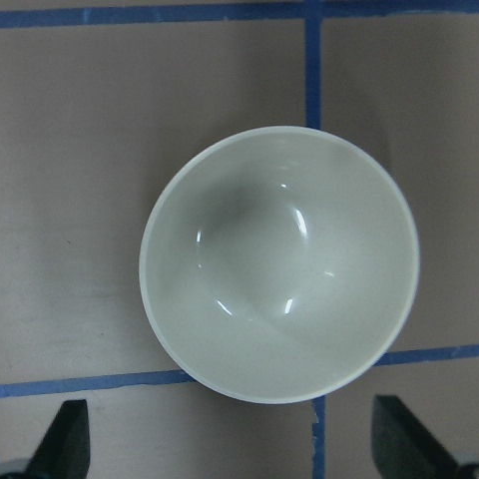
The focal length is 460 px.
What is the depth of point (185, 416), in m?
0.333
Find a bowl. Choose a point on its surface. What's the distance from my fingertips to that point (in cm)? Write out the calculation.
Where the fingertips would meet: at (227, 407), depth ≈ 16.0 cm
Bowl: at (280, 248), depth ≈ 31.2 cm
Forward = object depth - fingertip depth = 31.2 - 16.0 = 15.2 cm
Right of the fingertips ≈ 4.8 cm
Down from the fingertips ≈ -5.2 cm
Total distance = sqrt(forward^2 + right^2 + down^2) = sqrt(15.2^2 + 4.8^2 + (-5.2)^2) = 16.8 cm
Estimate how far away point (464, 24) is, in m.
0.286
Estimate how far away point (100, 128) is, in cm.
28.4
